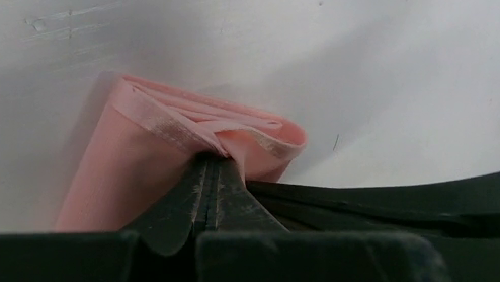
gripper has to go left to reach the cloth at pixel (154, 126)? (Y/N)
Y
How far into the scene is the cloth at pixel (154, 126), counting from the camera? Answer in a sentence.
The cloth at pixel (154, 126) sits 12.6 cm from the camera.
